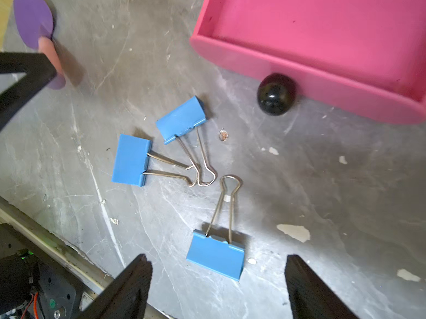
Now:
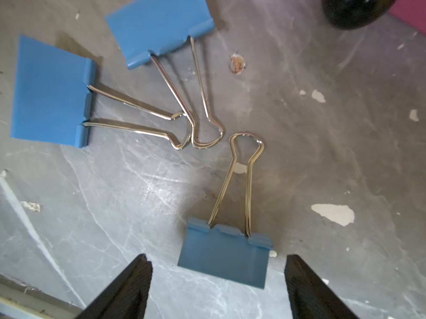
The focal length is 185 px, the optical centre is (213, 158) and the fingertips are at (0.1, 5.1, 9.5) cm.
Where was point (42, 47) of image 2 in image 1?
[129, 137]
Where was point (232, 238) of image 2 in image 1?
[219, 244]
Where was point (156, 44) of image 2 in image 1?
[178, 131]
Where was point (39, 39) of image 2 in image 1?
[128, 133]
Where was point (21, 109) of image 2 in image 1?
[117, 167]
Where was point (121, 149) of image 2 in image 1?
[161, 187]
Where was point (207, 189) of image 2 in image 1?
[208, 212]
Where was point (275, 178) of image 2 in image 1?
[250, 205]
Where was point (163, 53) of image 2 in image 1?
[182, 135]
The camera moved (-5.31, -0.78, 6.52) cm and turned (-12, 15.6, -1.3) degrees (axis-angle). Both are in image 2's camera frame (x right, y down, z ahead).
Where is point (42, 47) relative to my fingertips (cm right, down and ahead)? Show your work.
Match in image 1: (129, 137)
Lens distortion: small, but non-square pixels can throw off triangulation
Depth by eye ≈ 10.0 cm
Right of the camera ≈ -9.3 cm
Down from the camera ≈ -5.6 cm
From the fingertips = (right, down, depth) - fingertips = (-9.3, -5.6, 10.0) - (0.1, 5.1, 9.5) = (-9.4, -10.7, 0.5) cm
Would the fingertips close on that exact spot? no
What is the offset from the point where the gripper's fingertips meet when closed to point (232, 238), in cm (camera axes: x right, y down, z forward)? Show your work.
Match in image 1: (219, 244)
Lens distortion: small
Corrected for the turn = (219, 244) rotated by (12, -15.6, 1.3) degrees = (168, 202)
Disparity in x = 168 - 232 = -64 px
Pixels from centre = 168 - 213 = -45 px
Depth = (focal length · move right - pixels from centre · move ahead) / disparity = (185 · (-5.31) - (-45) · 6.52) / (-64) = (-982.35 - (-293.4)) / (-64) = -688.95 / (-64) = 10.8 cm
Right of the camera ≈ 1.1 cm
Down from the camera ≈ 4.3 cm
From the fingertips = (right, down, depth) - fingertips = (1.1, 4.3, 10.8) - (0.1, 5.1, 9.5) = (1.0, -0.8, 1.3) cm
Would the fingertips close on that exact spot? maybe
